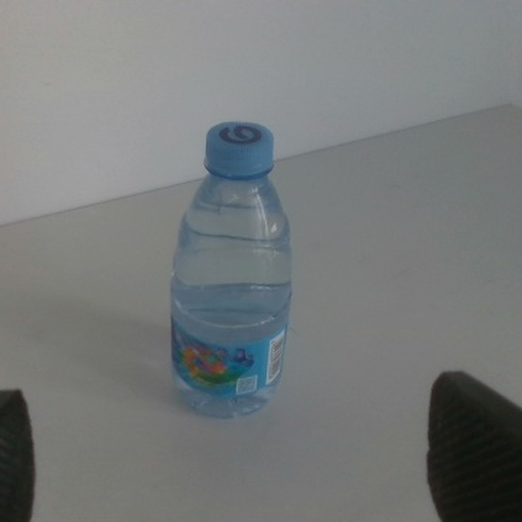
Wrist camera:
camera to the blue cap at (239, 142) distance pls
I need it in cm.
Approx. 30 centimeters
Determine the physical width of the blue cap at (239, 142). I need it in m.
Approx. 0.03 meters
